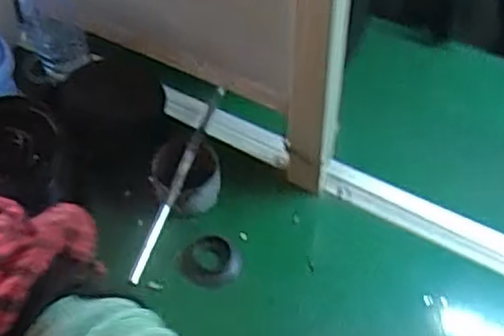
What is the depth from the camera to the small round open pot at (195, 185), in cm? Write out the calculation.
Opposite edges: (181, 135), (181, 216)
Physical span parallel to the image plane ~ 9.2 cm
Span in the image = 216 - 135 = 81 px
Focal length ~ 670 px
Distance = focal length * physical span / span in the image = 670 * 9.2 / 81 = 76.1 cm
